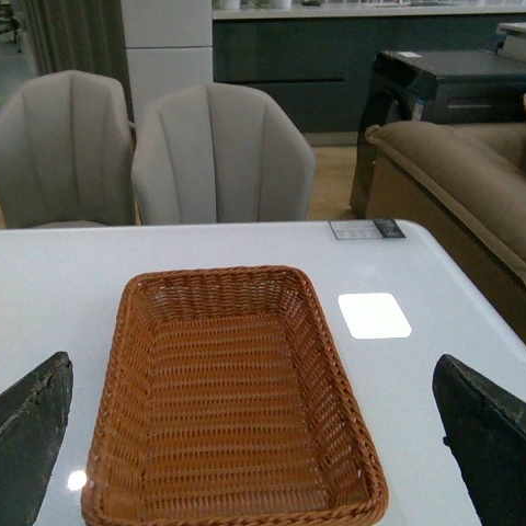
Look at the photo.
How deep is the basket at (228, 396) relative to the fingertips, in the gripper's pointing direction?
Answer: 27.7 centimetres
